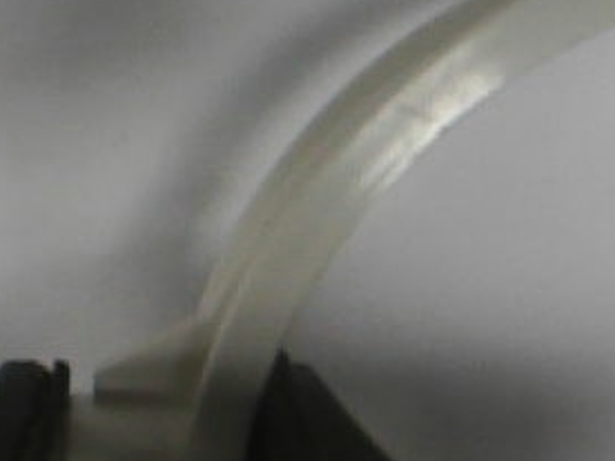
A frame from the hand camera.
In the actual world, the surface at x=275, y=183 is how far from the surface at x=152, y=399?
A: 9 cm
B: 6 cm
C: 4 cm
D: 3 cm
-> D
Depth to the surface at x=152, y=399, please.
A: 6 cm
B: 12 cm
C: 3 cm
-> B
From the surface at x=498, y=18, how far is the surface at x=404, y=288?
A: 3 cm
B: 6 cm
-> B
